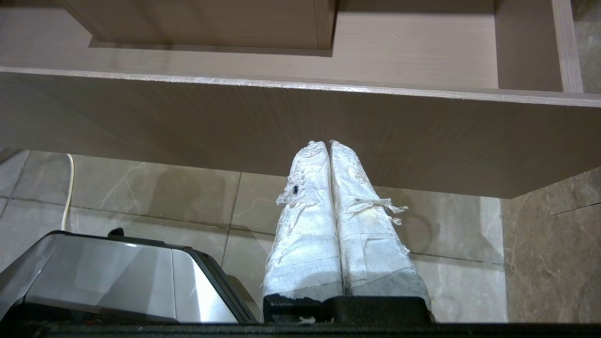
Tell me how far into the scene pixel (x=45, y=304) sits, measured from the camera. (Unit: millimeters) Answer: 409
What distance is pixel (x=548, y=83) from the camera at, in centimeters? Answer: 33.2
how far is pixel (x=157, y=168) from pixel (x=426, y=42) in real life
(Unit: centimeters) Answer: 63.8
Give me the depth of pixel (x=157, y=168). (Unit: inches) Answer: 29.0
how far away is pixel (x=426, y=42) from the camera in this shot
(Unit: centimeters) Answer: 45.5
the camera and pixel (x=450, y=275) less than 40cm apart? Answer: no
